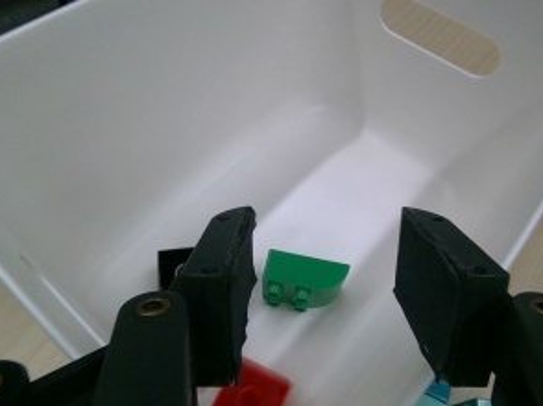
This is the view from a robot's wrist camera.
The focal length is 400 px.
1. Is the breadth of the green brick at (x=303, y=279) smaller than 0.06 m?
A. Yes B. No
A
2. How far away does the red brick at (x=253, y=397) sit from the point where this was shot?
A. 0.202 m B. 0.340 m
A
